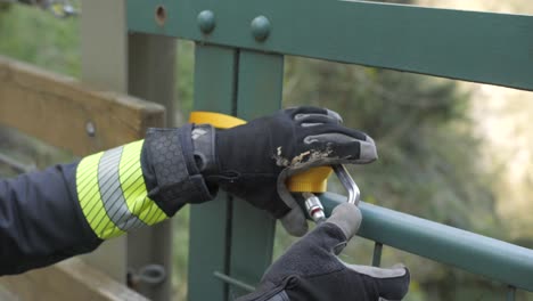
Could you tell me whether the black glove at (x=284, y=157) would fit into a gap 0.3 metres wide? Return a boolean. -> True
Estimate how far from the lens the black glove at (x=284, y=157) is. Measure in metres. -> 1.12 metres.
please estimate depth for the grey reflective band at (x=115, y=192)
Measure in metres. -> 1.19 metres.
